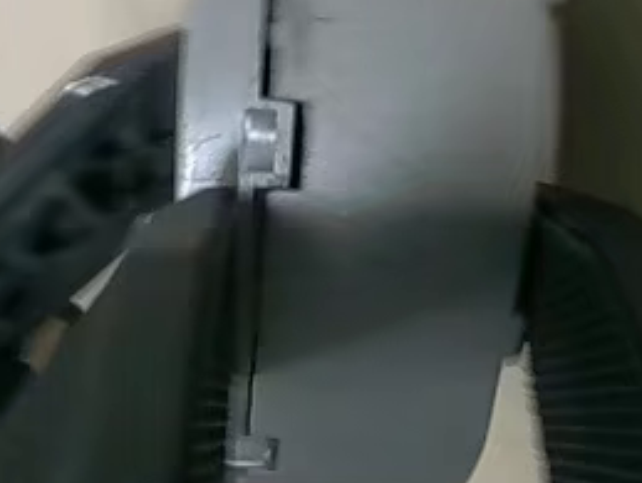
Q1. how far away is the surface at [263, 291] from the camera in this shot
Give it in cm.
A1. 9.1 centimeters.

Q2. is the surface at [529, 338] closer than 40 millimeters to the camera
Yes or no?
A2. No.

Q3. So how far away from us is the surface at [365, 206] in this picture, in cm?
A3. 8.8 centimeters.

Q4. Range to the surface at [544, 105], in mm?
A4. 87 millimeters.

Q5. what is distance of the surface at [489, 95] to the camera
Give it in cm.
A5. 8.6 centimeters.

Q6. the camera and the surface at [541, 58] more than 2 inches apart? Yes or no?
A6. Yes.

